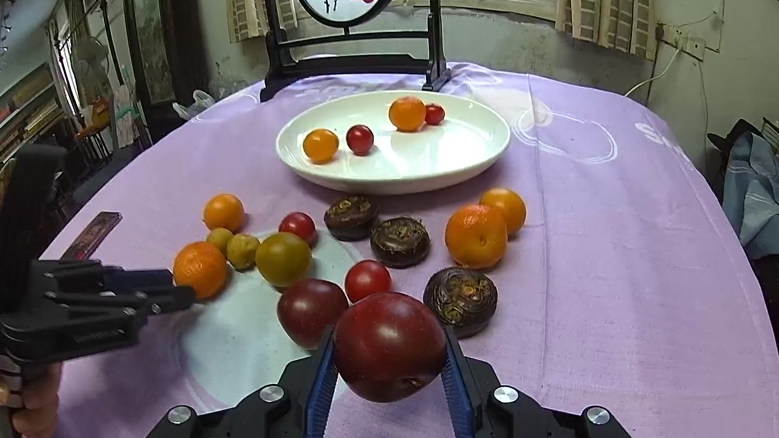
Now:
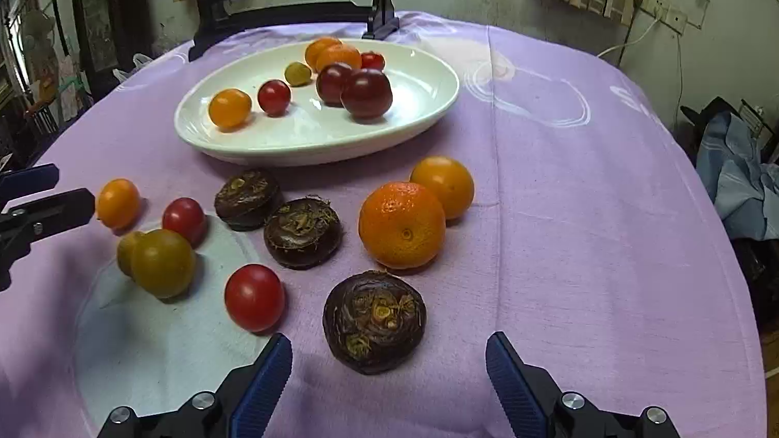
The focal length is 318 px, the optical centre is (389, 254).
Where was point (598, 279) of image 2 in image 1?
[622, 277]
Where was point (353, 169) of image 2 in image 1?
[432, 198]
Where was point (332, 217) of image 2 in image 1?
[424, 230]
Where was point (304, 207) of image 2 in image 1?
[402, 222]
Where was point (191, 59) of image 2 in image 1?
[263, 100]
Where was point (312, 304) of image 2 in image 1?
[411, 292]
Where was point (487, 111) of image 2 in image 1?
[532, 153]
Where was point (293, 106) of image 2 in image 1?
[375, 147]
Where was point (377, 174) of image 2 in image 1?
[450, 202]
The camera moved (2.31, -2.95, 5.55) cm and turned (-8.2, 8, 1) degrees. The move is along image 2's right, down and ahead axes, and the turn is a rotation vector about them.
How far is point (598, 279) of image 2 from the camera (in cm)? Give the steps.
Match in image 1: (622, 277)
Lens distortion: too large to triangulate
Depth by eye: about 15.9 cm
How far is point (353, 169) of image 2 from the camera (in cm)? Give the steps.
Match in image 1: (432, 198)
Lens distortion: small
Corrected for the turn = (432, 198) rotated by (8.2, -8, -1) degrees = (387, 150)
Shift in x = 387 - 353 = 34 px
Pixels from centre = 387 - 389 = -2 px
Depth = (focal length * move right - pixels from centre * move ahead) / shift = (318 * 2.31 - (-2) * 5.55) / 34 = (734.58 - (-11.1)) / 34 = 745.68 / 34 = 21.9 cm
